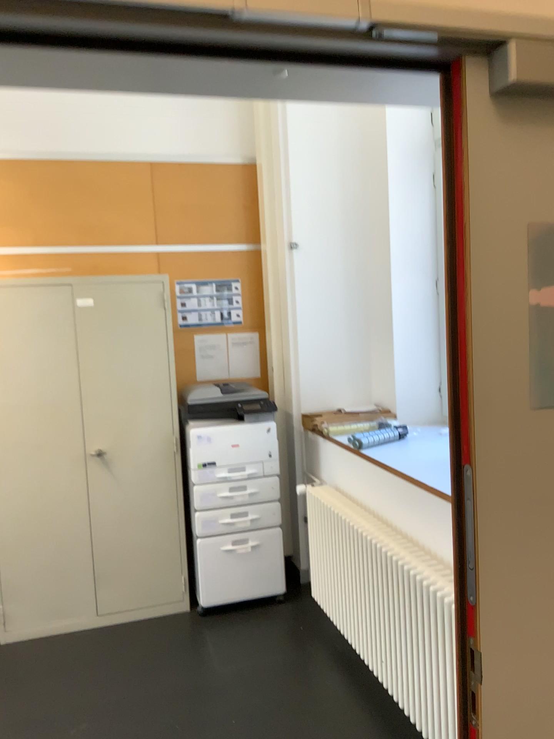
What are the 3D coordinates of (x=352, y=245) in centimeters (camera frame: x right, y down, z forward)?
(46, -70, 377)

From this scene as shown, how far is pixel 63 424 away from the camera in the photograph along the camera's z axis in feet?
10.7

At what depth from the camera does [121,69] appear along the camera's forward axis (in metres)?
0.88

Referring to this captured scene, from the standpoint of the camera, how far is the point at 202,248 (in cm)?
393

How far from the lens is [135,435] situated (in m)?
3.38

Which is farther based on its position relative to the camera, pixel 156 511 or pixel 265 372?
pixel 265 372

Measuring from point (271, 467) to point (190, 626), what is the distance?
936 millimetres

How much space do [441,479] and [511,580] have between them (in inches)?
61.0

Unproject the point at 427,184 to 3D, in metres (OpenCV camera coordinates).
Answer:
(0.86, -1.01, 3.54)

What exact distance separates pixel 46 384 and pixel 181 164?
5.28 ft

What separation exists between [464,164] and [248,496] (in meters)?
2.75

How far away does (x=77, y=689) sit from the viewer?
2.79m

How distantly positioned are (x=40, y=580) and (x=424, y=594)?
2.14m

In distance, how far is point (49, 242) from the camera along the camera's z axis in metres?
3.69

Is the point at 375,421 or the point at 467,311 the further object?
the point at 375,421

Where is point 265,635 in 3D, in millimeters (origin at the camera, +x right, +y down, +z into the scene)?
(-52, 1392, 3160)

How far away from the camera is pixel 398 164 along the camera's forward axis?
3590 mm

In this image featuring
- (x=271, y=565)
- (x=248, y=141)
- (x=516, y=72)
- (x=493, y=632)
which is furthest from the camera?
(x=248, y=141)

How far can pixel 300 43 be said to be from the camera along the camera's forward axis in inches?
33.9

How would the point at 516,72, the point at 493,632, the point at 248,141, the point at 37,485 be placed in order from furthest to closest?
1. the point at 248,141
2. the point at 37,485
3. the point at 493,632
4. the point at 516,72

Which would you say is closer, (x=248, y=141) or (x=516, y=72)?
(x=516, y=72)

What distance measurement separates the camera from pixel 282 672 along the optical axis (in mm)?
2826

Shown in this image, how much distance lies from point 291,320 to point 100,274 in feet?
3.85
